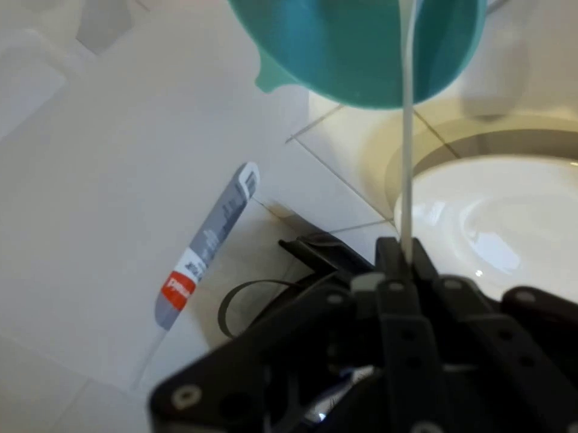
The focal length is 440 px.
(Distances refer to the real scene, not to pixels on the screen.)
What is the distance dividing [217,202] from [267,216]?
260 mm

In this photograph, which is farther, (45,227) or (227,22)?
(227,22)

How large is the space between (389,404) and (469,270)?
11.38 inches

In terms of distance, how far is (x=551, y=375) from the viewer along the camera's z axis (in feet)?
0.263

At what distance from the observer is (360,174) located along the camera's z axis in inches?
13.90

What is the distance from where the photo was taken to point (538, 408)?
7.1 centimetres

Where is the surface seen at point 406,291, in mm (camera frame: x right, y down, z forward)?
(33, 21, 122)

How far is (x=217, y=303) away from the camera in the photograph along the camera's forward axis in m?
0.458

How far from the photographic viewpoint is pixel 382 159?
1.054 ft

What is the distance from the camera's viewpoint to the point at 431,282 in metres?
0.128

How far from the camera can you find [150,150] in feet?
0.766

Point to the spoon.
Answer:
[407, 144]

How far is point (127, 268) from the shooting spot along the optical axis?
0.216m

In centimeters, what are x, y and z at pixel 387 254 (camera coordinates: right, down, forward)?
(3.4, 1.3, 15.2)

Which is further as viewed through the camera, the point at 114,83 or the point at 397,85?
the point at 114,83

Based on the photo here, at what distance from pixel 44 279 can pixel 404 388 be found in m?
0.173

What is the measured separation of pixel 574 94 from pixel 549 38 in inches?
1.26

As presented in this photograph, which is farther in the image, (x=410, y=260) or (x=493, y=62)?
(x=493, y=62)
